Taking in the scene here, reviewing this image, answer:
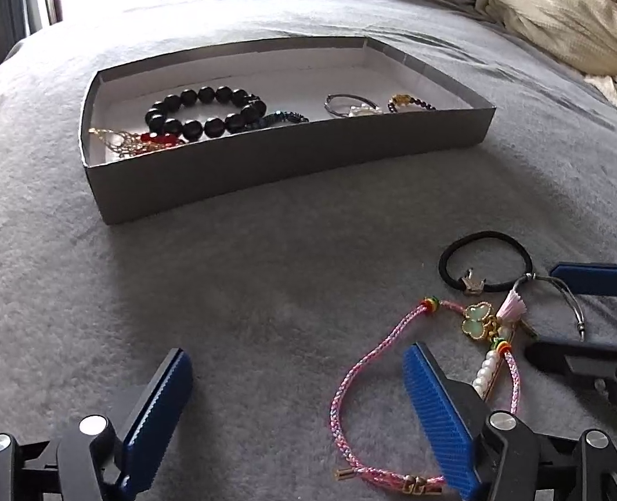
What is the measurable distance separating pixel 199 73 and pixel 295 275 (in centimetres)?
25.3

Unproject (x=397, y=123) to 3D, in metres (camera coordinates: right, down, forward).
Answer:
(0.056, -0.079, 0.209)

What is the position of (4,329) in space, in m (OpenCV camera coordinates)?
(-0.137, 0.035, 0.115)

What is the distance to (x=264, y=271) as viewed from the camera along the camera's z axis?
0.153 meters

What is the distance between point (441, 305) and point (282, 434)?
8.7 centimetres

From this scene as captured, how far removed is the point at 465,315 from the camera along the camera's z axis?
14.3cm

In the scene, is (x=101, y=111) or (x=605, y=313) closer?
(x=605, y=313)

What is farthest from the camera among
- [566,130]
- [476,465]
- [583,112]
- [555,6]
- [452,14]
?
[452,14]

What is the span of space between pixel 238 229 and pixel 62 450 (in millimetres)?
128

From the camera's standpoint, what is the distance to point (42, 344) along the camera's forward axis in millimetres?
114

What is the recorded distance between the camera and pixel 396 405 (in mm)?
113

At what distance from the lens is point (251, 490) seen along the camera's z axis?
88mm

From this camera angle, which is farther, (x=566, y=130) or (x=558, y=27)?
(x=558, y=27)

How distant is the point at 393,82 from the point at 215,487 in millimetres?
374

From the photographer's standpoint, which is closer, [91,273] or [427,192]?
[91,273]

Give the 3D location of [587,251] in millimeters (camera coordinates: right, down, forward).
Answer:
(185, -1, 185)

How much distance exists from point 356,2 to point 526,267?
88.4 cm

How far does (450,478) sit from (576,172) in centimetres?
31.2

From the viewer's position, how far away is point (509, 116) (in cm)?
31.9

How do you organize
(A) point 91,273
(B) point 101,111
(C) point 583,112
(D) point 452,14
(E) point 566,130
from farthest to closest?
(D) point 452,14
(C) point 583,112
(E) point 566,130
(B) point 101,111
(A) point 91,273

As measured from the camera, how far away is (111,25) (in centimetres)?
56.9

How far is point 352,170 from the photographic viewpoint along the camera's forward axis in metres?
0.215

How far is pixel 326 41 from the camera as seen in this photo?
340 millimetres
